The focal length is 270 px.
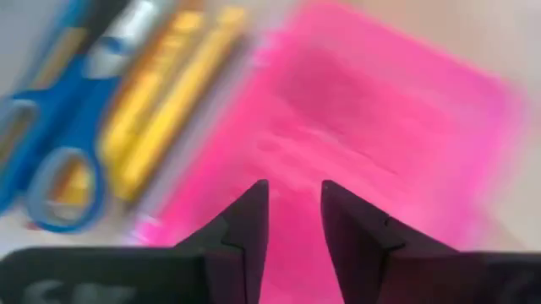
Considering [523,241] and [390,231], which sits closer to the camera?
[390,231]

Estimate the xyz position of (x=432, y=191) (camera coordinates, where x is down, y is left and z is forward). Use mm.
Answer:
(25, -102, 173)

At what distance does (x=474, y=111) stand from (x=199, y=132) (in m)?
0.175

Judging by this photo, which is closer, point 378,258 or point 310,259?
point 378,258

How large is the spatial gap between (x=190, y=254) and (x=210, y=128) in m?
0.141

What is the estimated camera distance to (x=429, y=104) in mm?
177

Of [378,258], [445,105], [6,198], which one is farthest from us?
[445,105]

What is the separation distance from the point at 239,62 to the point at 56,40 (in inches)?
4.12

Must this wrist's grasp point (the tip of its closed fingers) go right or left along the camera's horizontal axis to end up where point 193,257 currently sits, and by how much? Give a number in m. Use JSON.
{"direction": "left", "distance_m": 0.020}

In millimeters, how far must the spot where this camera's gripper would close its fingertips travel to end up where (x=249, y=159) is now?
66

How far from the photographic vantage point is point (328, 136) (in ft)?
0.565

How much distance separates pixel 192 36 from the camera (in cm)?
16.2

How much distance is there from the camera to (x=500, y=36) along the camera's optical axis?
0.170 metres

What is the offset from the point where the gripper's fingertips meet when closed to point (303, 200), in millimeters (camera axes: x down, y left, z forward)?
(11, -9, 58)

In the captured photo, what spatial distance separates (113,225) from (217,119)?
0.088 m

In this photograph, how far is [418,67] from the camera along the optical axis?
17.7 cm

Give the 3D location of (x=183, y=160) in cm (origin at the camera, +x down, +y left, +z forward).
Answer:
(0.5, 5.4, 16.7)

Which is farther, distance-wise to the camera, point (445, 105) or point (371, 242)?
point (445, 105)

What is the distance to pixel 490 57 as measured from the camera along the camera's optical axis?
17.1 cm

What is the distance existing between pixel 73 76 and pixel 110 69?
2.0cm

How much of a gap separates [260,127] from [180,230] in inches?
3.09

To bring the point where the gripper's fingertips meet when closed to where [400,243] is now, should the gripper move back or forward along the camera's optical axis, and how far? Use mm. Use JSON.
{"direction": "back", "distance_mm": 49}

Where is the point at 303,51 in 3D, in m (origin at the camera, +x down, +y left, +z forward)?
(-0.065, -0.021, 0.177)

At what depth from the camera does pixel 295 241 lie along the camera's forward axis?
16.3 centimetres

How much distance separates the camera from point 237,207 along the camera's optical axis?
78mm

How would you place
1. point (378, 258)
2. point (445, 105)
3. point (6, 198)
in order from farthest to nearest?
point (445, 105), point (6, 198), point (378, 258)

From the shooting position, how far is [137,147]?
153 mm
